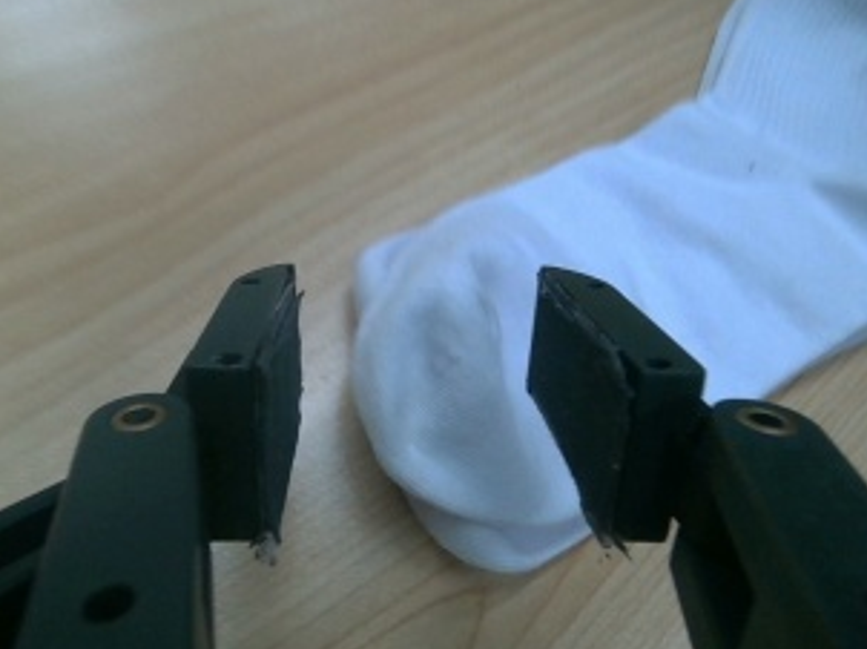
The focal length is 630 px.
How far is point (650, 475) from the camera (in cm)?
7.8
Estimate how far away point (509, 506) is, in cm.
12.8
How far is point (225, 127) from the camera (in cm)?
17.7
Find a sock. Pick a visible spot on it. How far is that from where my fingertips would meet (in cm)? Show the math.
Where the fingertips would meet: pixel (432, 344), depth ≈ 11.2 cm
Sock: pixel (759, 216), depth ≈ 18.3 cm
Ahead = object depth - fingertip depth = 18.3 - 11.2 = 7.1 cm
Right of the fingertips ≈ 10.3 cm
Down from the fingertips ≈ -3.7 cm
Distance = √(ahead² + right² + down²) = √(7.1² + 10.3² + (-3.7)²) = 13.0 cm
